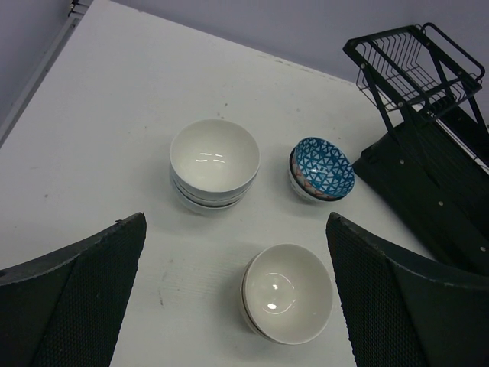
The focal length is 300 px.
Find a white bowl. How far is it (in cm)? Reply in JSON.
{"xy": [287, 287], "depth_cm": 41.5}
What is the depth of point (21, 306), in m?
0.069
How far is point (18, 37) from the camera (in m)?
0.481
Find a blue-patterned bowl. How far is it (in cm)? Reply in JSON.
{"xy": [325, 173], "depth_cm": 54.5}
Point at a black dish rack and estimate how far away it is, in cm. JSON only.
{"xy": [426, 167], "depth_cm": 50.3}
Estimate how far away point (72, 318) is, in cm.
8.8
